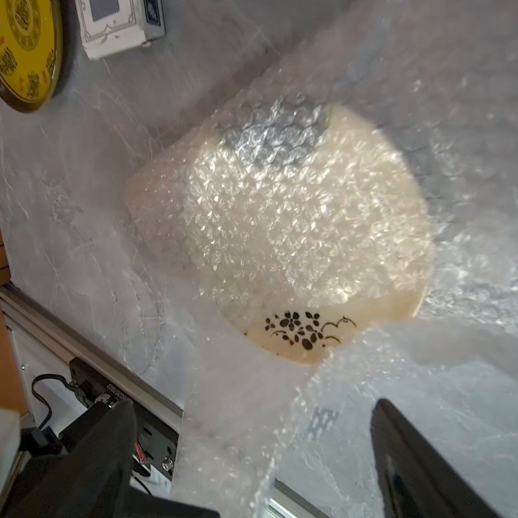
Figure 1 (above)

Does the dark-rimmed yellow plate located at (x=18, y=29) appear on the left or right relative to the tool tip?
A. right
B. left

B. left

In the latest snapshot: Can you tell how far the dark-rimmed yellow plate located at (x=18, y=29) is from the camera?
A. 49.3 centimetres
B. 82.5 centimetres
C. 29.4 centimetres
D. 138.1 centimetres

C. 29.4 centimetres

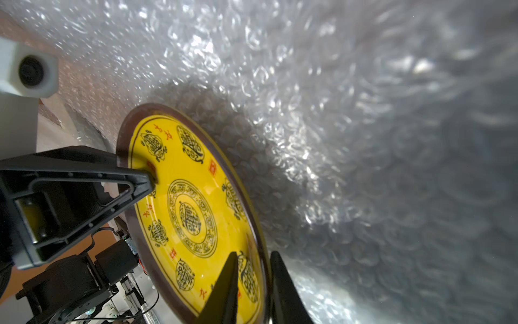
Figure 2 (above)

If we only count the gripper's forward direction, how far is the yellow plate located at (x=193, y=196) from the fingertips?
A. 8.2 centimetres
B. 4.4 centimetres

B. 4.4 centimetres

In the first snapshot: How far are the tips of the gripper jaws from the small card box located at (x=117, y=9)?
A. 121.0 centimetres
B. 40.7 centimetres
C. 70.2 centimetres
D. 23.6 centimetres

D. 23.6 centimetres

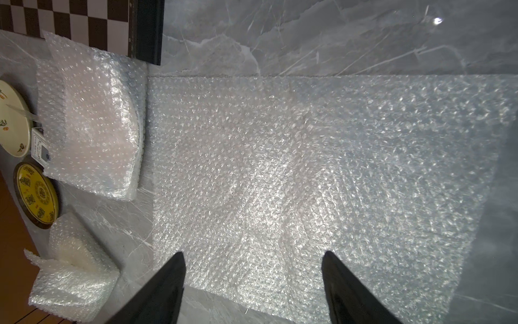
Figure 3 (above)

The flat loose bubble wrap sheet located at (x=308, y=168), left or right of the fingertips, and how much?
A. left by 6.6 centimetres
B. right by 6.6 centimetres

B. right by 6.6 centimetres

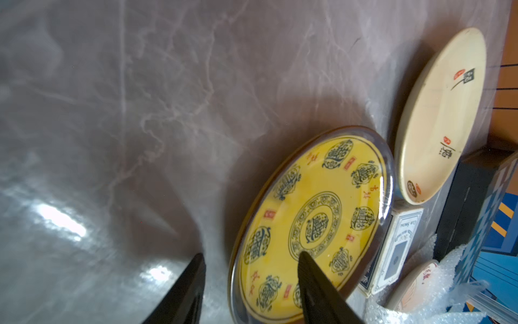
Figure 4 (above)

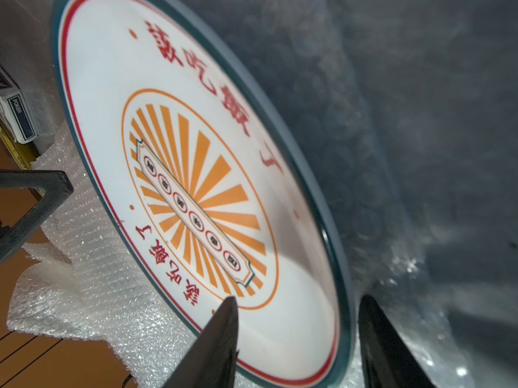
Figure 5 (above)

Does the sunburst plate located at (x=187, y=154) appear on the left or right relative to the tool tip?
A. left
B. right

A. left

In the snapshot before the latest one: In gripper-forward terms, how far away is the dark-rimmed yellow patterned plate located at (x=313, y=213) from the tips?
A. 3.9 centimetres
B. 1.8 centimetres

A. 3.9 centimetres

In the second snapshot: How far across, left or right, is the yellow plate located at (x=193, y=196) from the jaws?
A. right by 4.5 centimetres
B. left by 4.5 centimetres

B. left by 4.5 centimetres

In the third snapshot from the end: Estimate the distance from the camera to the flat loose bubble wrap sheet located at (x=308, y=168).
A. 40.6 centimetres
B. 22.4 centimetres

B. 22.4 centimetres

